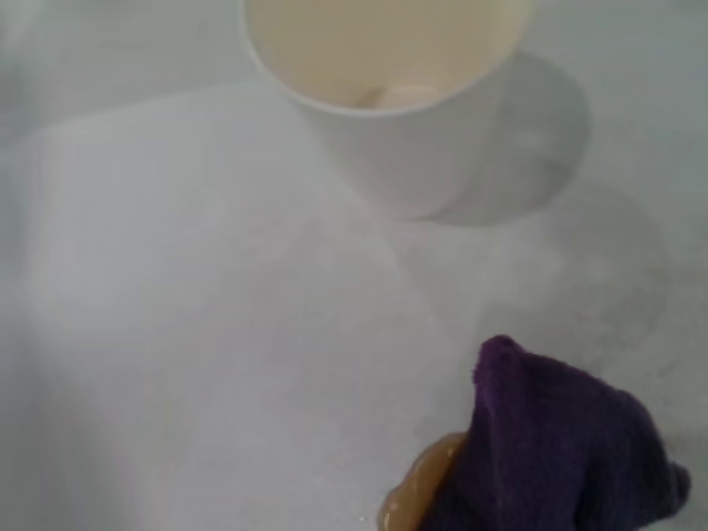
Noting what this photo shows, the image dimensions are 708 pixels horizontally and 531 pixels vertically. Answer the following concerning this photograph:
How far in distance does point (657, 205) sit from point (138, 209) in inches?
7.25

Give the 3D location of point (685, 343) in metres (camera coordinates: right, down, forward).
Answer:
(0.098, 0.023, 0.204)

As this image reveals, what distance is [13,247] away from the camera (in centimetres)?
26.2

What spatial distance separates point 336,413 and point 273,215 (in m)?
0.076

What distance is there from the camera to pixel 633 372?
20.4cm

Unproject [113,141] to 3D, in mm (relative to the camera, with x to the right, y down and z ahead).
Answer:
(-100, -51, 271)

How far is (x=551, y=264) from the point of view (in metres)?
0.218

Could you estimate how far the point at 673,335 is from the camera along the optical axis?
20.6 centimetres

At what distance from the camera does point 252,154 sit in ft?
0.843

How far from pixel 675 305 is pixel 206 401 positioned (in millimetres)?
153

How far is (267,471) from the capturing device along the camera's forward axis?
212 mm

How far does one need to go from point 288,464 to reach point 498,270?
92 mm

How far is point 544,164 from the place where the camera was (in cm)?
23.0

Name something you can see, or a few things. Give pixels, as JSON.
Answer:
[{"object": "brown water stains", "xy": [415, 491]}]

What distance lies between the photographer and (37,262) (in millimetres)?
256
